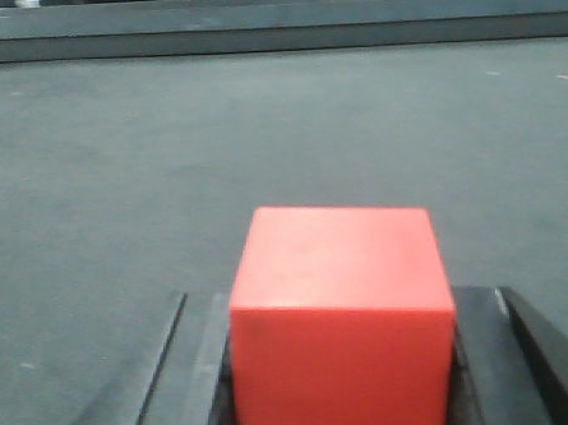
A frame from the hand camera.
camera depth of pixel <423, 294>: 9.5 cm
pixel <37, 72> depth from viewpoint: 104.4 cm
distance from camera to pixel <186, 380>: 9.8 cm
pixel <534, 114> z-depth: 71.9 cm
which nearer pixel <226, 102> vs pixel <165, 378>: pixel <165, 378>
